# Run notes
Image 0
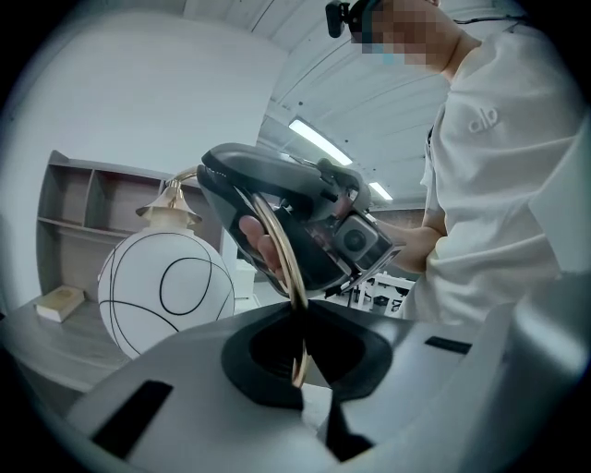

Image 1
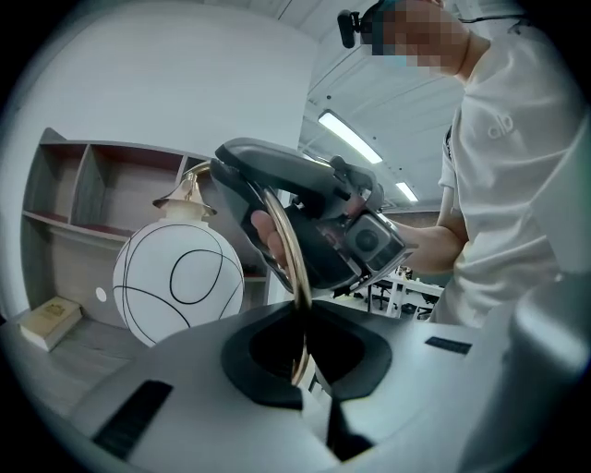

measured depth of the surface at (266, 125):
0.51 metres
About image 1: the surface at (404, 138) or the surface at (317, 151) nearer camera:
the surface at (404, 138)
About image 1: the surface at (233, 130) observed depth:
0.44 metres
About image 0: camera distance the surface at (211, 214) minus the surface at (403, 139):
-1.32 metres
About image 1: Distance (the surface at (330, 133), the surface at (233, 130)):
2.47 metres
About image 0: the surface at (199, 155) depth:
0.55 metres
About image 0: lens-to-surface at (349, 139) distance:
2.33 metres
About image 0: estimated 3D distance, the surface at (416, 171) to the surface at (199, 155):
4.34 metres
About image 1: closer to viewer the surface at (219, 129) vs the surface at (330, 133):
the surface at (219, 129)
